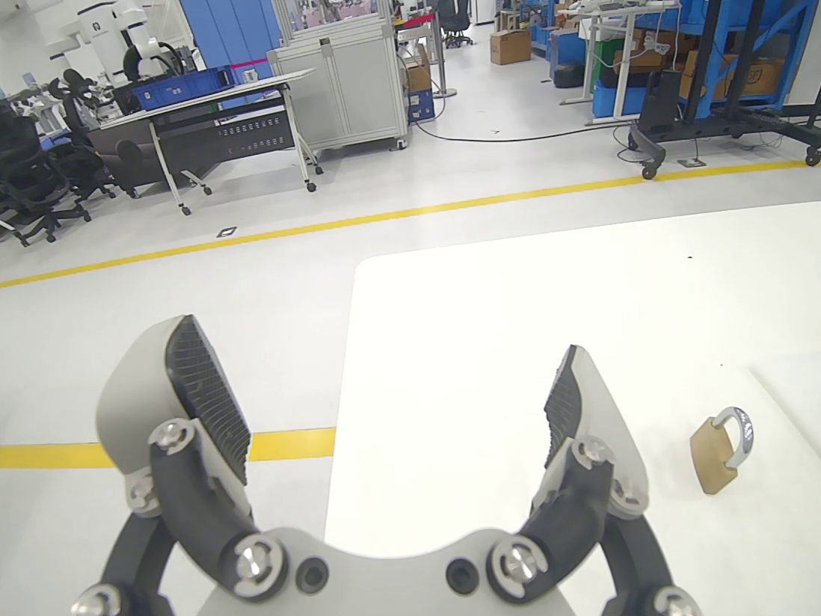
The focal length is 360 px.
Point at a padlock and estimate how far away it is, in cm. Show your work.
Pixel: (720, 453)
Opposite edges: (700, 427), (739, 466)
Span in pixels = sqrt((739 - 700)**2 + (466 - 427)**2) = 55 px
Real span ~ 3.6 cm
Distance = focal length * real span / span in pixels = 360 * 3.6 / 55 = 23.6 cm
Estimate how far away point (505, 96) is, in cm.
368.4
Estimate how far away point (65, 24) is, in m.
2.92
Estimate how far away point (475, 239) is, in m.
1.87
